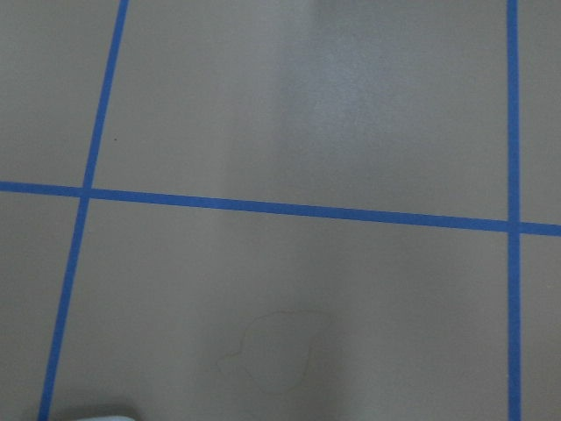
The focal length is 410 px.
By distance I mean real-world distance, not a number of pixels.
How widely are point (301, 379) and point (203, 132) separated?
0.25 metres

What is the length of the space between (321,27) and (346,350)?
0.31 metres

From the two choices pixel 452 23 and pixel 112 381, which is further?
pixel 452 23

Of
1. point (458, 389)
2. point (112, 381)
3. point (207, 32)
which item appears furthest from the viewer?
point (207, 32)

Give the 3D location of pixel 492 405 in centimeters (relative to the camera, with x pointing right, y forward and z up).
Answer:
(17.1, 32.8, -16.0)

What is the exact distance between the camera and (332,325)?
1.159ft

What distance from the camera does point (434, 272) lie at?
35.2 centimetres

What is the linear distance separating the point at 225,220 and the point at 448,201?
203mm

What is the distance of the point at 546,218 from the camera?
350 mm

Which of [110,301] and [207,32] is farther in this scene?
[207,32]

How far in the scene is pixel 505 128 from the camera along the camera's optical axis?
14.50 inches

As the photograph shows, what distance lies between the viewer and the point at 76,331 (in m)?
0.38

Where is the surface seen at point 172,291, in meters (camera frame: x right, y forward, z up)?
(-0.101, 0.374, -0.076)

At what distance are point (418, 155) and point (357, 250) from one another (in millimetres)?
104

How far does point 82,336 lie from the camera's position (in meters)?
0.38

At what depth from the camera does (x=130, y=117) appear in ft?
1.35

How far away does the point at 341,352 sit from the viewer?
1.144 feet

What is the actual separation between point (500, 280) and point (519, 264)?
0.02 metres

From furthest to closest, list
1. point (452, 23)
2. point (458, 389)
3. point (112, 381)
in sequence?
point (452, 23) > point (112, 381) > point (458, 389)

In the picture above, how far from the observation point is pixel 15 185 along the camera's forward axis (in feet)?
1.35

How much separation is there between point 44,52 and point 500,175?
0.48m

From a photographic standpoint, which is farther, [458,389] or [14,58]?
[14,58]

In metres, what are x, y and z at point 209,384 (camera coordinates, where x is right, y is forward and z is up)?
(-0.064, 0.355, -0.154)
